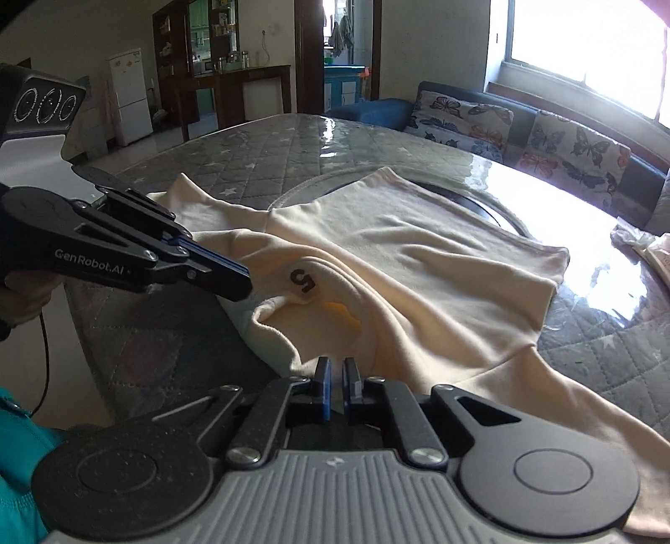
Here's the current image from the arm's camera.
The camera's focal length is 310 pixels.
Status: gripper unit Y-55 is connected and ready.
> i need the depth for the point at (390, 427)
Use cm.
7.2 centimeters
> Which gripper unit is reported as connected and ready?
The gripper unit reported is Y-55.
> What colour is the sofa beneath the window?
The sofa is blue.
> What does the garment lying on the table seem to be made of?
Soft fabric
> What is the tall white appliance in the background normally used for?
Keeping food cold
